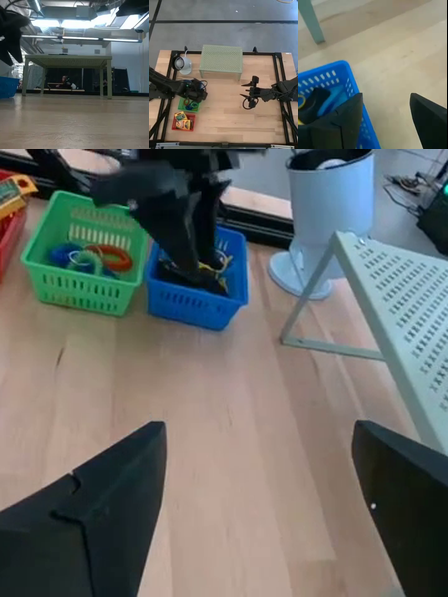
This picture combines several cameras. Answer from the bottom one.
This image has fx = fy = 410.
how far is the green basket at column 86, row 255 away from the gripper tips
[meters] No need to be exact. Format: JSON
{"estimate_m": 0.39}
